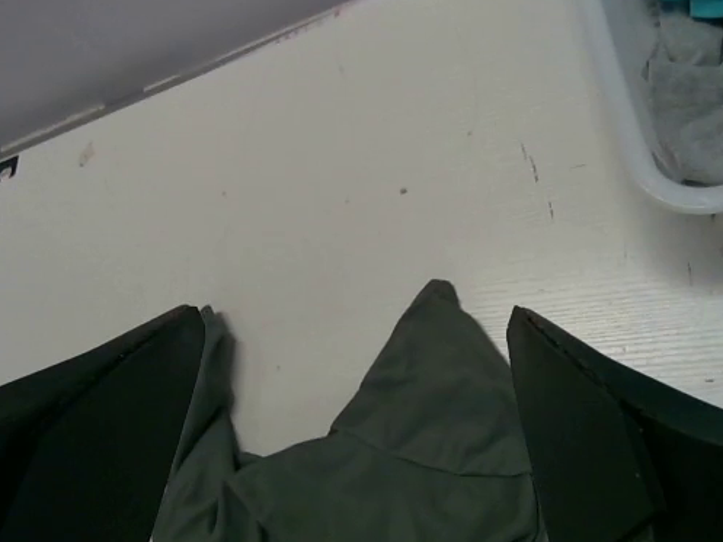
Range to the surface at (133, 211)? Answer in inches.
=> 26.0 inches
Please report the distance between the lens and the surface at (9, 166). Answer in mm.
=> 826 millimetres
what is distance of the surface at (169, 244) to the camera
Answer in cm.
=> 61.4 centimetres
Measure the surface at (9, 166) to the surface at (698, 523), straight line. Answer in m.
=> 0.956 metres
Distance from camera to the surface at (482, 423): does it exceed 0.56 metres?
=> no
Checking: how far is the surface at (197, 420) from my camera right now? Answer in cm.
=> 48.9 centimetres
